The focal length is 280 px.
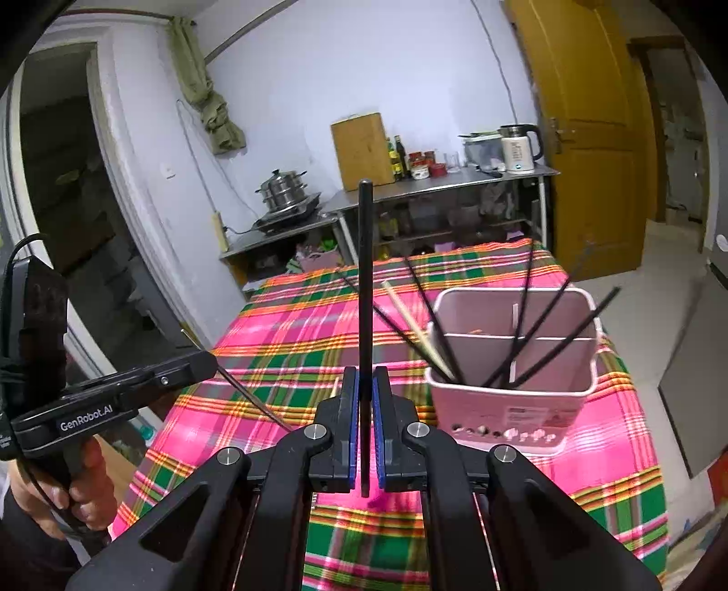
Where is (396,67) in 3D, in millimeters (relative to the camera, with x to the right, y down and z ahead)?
(202, -1353, 1157)

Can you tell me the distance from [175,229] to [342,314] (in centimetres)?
115.9

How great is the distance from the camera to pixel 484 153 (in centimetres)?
121.3

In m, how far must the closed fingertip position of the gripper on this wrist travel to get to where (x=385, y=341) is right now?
0.31

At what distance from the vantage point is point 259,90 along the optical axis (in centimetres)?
129.3

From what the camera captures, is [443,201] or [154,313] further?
[154,313]

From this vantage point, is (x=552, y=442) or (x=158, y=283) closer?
(x=552, y=442)

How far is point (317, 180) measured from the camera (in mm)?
1618

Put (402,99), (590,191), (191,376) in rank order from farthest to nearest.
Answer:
(402,99) > (590,191) > (191,376)

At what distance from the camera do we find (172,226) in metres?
1.13

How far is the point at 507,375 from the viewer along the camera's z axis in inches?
8.30

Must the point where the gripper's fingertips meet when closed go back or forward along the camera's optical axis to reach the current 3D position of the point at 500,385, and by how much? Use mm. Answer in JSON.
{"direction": "forward", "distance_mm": 92}

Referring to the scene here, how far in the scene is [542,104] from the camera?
885 mm

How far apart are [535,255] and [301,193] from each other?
125.9 centimetres

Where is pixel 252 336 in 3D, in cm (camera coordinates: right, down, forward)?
(-23.2, 6.6, 56.8)

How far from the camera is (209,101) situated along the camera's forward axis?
48.21 inches

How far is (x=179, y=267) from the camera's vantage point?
3.945 feet

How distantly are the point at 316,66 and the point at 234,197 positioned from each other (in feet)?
3.20

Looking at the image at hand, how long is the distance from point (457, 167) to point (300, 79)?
3.538 feet

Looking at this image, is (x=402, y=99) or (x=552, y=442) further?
(x=402, y=99)

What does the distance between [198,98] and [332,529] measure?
6.561 feet

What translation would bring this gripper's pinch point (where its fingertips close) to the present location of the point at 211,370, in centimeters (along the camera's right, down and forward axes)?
(-9.7, 0.5, 2.9)

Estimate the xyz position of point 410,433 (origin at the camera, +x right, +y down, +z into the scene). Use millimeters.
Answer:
(15, 38, 77)

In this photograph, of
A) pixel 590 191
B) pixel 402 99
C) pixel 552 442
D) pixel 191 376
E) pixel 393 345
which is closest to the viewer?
pixel 191 376

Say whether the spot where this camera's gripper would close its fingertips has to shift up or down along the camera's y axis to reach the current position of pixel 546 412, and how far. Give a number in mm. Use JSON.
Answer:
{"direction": "down", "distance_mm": 51}

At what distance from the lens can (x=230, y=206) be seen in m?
1.52

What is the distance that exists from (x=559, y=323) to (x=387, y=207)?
144.1cm
